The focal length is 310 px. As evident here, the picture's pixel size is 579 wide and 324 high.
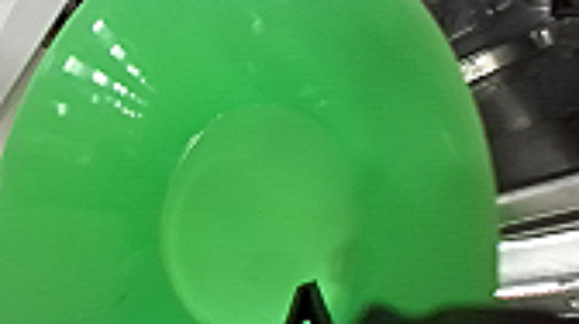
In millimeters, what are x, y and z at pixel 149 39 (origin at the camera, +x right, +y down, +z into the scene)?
(-76, -68, 172)

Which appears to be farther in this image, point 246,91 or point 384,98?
point 246,91

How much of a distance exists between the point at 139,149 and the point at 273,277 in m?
0.113

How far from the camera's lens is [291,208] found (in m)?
0.187

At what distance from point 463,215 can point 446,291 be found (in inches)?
0.96

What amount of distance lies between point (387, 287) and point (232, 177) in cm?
11.4

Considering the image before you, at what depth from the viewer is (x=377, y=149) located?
13.9 cm

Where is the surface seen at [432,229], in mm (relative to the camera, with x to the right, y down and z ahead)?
(48, 23, 104)

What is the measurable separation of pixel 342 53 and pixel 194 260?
15.4cm

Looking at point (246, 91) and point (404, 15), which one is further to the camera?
point (246, 91)

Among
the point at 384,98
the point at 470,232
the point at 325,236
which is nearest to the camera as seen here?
the point at 470,232

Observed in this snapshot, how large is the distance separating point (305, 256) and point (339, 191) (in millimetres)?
42

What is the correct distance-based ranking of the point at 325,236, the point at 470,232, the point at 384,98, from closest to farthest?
the point at 470,232, the point at 384,98, the point at 325,236

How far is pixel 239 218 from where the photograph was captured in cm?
19.7

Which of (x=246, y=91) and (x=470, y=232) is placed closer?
(x=470, y=232)

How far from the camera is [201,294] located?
19.7 centimetres

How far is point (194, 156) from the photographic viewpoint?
0.206m

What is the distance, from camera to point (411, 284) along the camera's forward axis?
110 millimetres

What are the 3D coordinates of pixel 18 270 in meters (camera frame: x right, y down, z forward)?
(-0.148, 0.060, 0.170)

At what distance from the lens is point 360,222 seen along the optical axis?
0.153 m

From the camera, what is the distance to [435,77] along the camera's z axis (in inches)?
3.69

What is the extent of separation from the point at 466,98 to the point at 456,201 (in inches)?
1.19

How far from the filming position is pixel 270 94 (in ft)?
0.606
